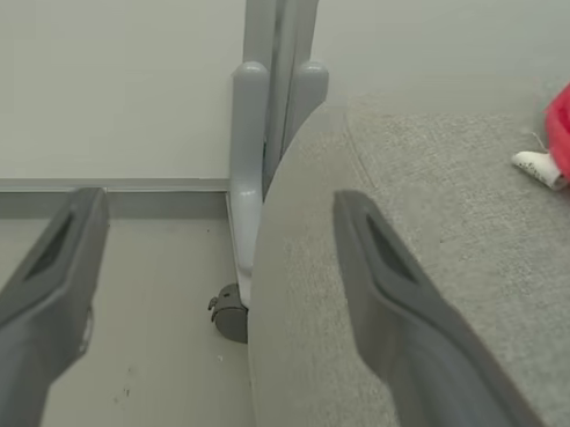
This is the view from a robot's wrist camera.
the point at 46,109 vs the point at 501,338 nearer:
The point at 501,338.
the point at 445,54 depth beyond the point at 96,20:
3.6 inches.
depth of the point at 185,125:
25.8 inches.
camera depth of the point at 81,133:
25.1 inches.
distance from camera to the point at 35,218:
28.4 inches.
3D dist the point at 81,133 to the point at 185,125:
4.9 inches.
